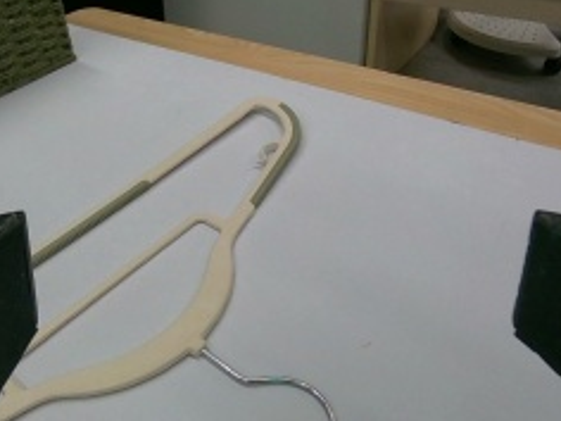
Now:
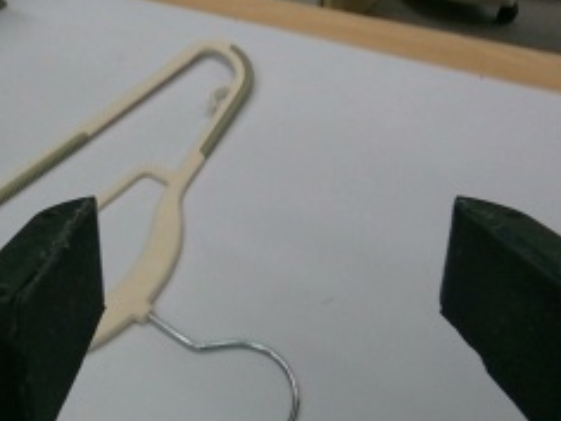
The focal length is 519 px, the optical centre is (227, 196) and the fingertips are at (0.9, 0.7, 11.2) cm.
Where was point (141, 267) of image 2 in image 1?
[196, 306]
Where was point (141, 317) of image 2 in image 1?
[195, 351]
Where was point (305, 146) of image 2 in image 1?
[348, 200]
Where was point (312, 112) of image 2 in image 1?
[355, 169]
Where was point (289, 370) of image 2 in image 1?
[329, 408]
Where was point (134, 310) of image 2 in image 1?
[189, 344]
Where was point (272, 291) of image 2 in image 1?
[315, 334]
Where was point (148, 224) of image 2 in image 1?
[202, 267]
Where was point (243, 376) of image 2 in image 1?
[286, 411]
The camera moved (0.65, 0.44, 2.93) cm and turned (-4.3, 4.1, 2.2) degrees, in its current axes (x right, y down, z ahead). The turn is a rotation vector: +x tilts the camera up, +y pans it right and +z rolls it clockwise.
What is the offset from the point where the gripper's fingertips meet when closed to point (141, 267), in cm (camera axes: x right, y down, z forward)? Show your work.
Same point in image 1: (196, 306)
Lens distortion: small
Without the rotation = (196, 306) rotated by (4.3, -4.1, -2.2) degrees = (163, 268)
Disparity in x = 163 - 141 = 22 px
Pixels from centre = 163 - 227 = -64 px
Depth = (focal length × move right - pixels from centre × move ahead) / disparity = (519 × 0.65 - (-64) × 2.93) / 22 = (337.35 - (-187.52)) / 22 = 524.87 / 22 = 23.9 cm
Right of the camera = (x - centre x) × depth / focal length = (141 - 227) × 23.9 / 519 = -4.0 cm
Down from the camera = (y - centre y) × depth / focal length = (267 - 196) × 23.9 / 519 = 3.3 cm
From the fingertips = (right, down, depth) - fingertips = (-4.0, 3.3, 23.9) - (0.9, 0.7, 11.2) = (-4.9, 2.6, 12.7) cm
Between the fingers? no
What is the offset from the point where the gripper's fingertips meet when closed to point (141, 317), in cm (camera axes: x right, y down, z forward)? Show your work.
Same point in image 1: (195, 351)
Lens distortion: small
Without the rotation = (195, 351) rotated by (4.3, -4.1, -2.2) degrees = (164, 312)
Disparity in x = 164 - 141 = 23 px
Pixels from centre = 164 - 227 = -63 px
Depth = (focal length × move right - pixels from centre × move ahead) / disparity = (519 × 0.65 - (-63) × 2.93) / 23 = (337.35 - (-184.59)) / 23 = 521.94 / 23 = 22.7 cm
Right of the camera = (x - centre x) × depth / focal length = (141 - 227) × 22.7 / 519 = -3.8 cm
Down from the camera = (y - centre y) × depth / focal length = (317 - 196) × 22.7 / 519 = 5.3 cm
From the fingertips = (right, down, depth) - fingertips = (-3.8, 5.3, 22.7) - (0.9, 0.7, 11.2) = (-4.7, 4.6, 11.5) cm
Between the fingers? no
